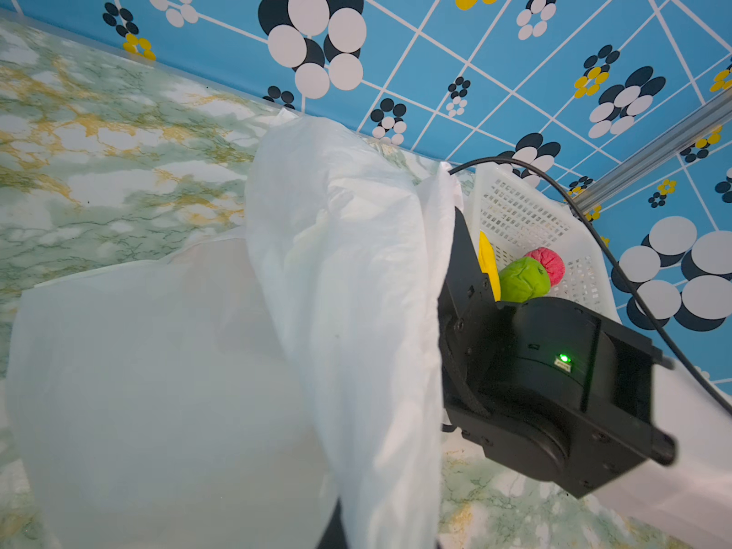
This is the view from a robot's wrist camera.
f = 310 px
Estimate how far point (713, 180) lies from the white perforated basket near (516, 204) in the physical scene. Roughly is fine. Spell it out.
=> Seventeen inches.
In this image, which is closer: point (452, 36) or the white perforated basket near (516, 204)?
=> Point (452, 36).
Which of point (704, 301) or point (14, 268) is the shorter distance from the camera?
=> Point (14, 268).
At what distance from the camera does point (291, 44) appear? Roughly is fine. Spell it out.
=> Seventeen inches.
the depth at point (670, 312)? Roughly is fine. Spell it out.
=> Twenty-four inches.
What's the depth to point (622, 198)? Roughly is fine. Spell it out.
=> Twenty-eight inches.
Between point (291, 44) and point (14, 268), how far is it? Roughly is fine. Spell it out.
=> Sixteen inches.
